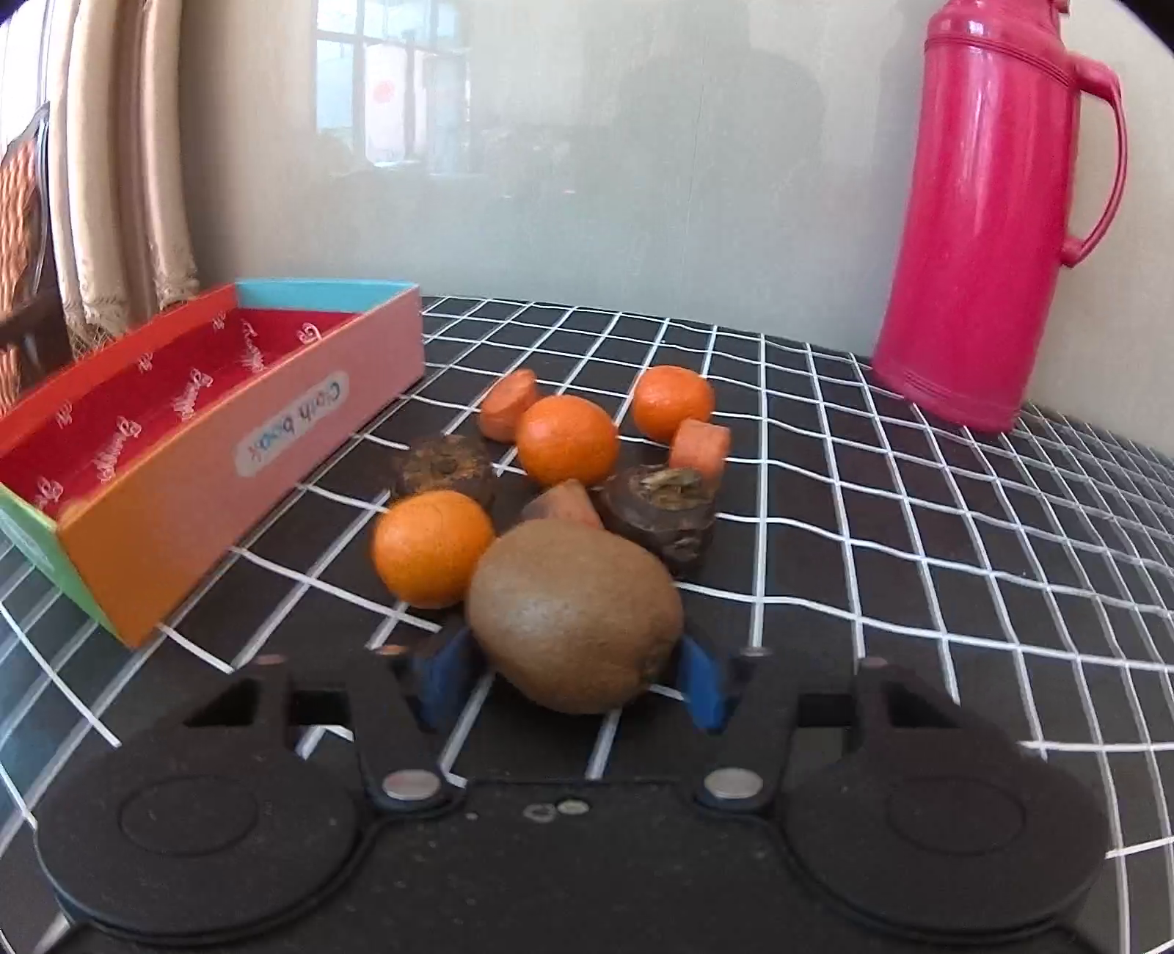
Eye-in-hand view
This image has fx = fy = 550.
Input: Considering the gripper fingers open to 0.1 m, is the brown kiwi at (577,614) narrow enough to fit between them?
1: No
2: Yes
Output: 2: Yes
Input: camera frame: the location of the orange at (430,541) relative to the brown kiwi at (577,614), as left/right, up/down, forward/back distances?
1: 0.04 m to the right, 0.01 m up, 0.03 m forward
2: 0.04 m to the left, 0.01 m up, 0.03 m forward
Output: 2: 0.04 m to the left, 0.01 m up, 0.03 m forward
